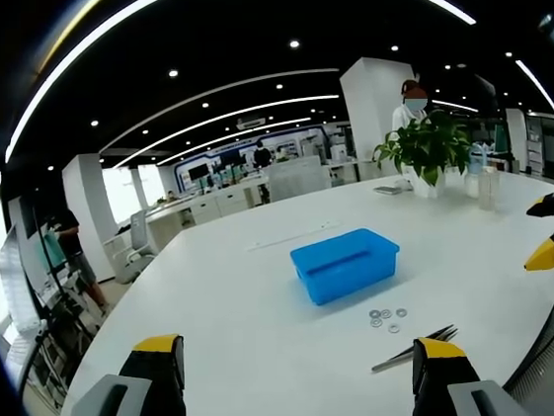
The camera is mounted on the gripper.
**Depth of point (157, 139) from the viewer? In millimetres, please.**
4534 mm, roughly.

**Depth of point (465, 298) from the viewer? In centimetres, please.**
Roughly 19 cm.

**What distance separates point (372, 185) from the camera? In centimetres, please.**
About 103 cm from the camera.

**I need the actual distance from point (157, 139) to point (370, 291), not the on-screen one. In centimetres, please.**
roughly 568 cm

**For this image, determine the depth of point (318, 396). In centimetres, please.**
Looks like 15 cm.

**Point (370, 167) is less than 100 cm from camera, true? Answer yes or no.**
No

